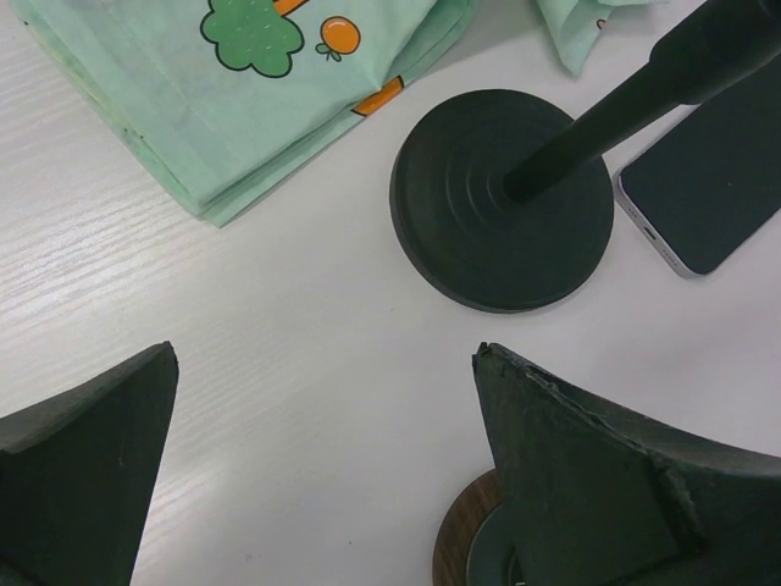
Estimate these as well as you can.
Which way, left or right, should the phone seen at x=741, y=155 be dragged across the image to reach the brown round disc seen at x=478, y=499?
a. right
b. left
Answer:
b
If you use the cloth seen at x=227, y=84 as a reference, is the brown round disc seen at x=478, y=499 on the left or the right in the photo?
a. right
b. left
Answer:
a
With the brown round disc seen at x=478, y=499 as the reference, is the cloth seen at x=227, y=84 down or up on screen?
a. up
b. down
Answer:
a
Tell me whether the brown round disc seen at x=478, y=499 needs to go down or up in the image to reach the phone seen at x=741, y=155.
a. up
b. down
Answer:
a
